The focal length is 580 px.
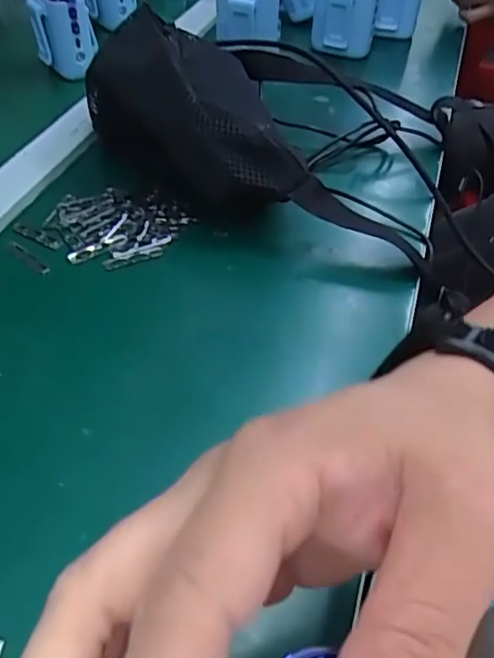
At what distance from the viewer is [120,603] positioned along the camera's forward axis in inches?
5.07

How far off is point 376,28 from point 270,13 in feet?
0.451

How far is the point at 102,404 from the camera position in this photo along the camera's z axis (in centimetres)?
31.8

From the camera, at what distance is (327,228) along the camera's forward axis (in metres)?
0.398

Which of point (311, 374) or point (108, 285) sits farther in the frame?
point (108, 285)

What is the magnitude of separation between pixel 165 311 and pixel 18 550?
0.162m

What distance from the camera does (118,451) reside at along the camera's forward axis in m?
0.297

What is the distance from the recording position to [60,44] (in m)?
0.585

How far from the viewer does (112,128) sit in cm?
46.5

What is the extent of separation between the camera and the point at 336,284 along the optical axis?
0.403 metres

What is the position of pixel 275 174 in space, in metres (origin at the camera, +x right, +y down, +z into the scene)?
(0.019, -0.106, 0.394)

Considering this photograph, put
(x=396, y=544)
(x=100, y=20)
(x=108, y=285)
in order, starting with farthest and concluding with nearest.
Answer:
(x=100, y=20) → (x=108, y=285) → (x=396, y=544)

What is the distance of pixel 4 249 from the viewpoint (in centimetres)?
40.5

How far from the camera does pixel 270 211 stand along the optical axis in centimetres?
41.3

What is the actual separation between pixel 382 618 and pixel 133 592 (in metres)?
0.056

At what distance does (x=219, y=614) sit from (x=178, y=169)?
0.360 m

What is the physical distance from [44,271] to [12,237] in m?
0.048

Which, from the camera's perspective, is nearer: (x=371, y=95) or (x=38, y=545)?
(x=38, y=545)

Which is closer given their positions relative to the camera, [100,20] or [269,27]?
[269,27]

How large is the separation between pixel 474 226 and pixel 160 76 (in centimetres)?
47.0

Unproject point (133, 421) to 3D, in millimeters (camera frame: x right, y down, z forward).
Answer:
(-61, 50, 309)

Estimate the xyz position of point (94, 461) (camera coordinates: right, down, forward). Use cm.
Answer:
(-7.8, 6.7, 29.4)

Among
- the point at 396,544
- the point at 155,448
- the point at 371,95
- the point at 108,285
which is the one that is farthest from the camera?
the point at 371,95
